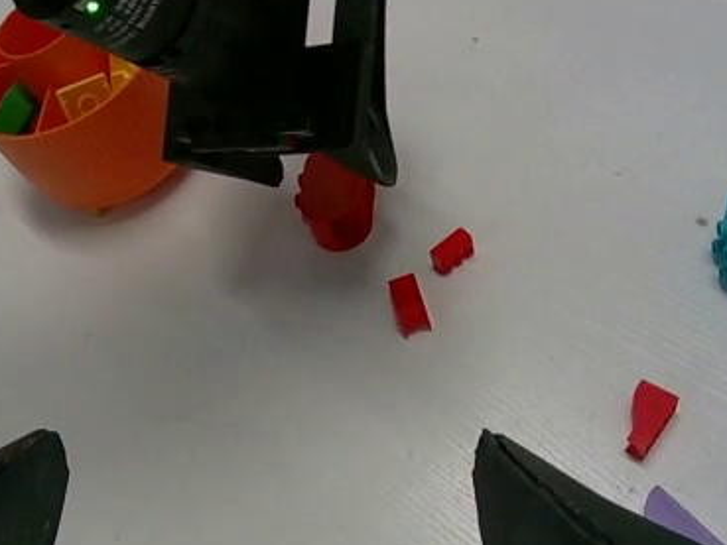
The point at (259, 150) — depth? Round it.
0.38 metres
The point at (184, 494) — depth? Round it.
0.42 metres
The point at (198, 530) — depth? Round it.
0.41 metres
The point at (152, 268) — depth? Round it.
0.52 metres
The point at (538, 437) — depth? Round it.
0.39 metres
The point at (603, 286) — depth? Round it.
0.43 metres
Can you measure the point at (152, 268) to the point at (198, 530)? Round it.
0.19 metres
